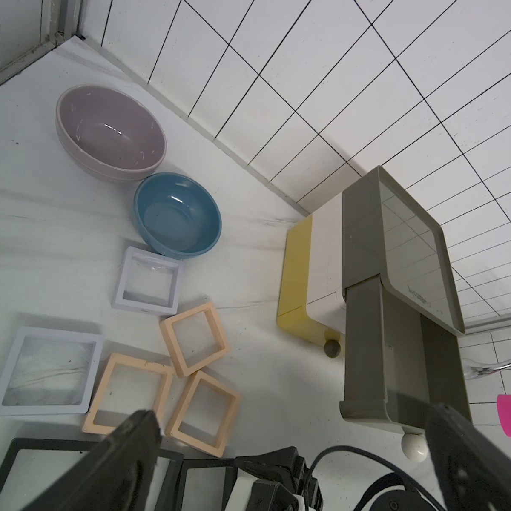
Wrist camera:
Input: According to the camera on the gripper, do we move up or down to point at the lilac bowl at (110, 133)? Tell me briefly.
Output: Head up to aim at the lilac bowl at (110, 133).
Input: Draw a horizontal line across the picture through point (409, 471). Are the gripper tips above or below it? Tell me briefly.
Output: In the picture, the gripper tips are above point (409, 471).
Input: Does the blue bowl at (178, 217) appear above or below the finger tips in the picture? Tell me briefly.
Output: In the picture, the blue bowl at (178, 217) is above the finger tips.
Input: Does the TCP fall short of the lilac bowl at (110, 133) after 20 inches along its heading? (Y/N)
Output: N.
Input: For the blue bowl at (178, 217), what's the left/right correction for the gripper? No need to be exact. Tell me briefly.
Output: Around 6 inches left.
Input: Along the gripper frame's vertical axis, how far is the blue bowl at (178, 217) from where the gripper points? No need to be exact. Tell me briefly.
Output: Move 2 inches down.
